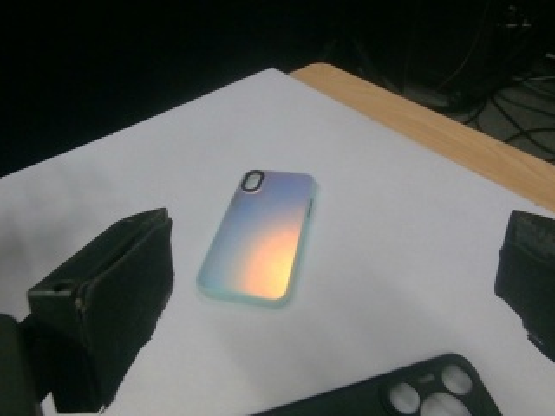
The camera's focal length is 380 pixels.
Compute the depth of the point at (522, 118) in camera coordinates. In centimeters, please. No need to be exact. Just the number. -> 147
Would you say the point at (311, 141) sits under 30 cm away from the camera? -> No
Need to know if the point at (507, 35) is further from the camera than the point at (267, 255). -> Yes
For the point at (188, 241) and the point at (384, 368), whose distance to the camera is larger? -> point at (188, 241)
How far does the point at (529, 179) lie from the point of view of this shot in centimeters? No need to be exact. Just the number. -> 38
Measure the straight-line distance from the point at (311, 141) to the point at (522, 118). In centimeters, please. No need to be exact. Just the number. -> 145
